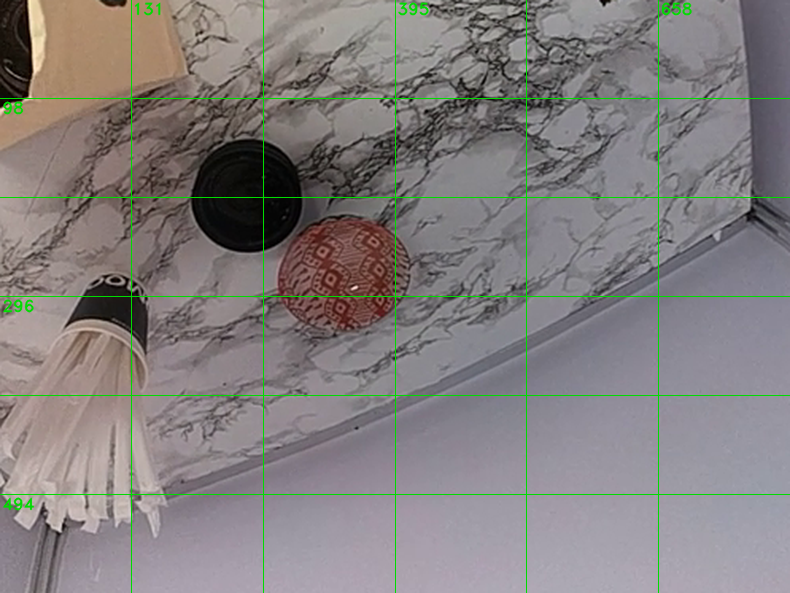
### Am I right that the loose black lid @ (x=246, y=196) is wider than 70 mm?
Yes

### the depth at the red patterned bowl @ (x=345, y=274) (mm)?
About 520 mm

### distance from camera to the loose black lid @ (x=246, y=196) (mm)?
About 438 mm

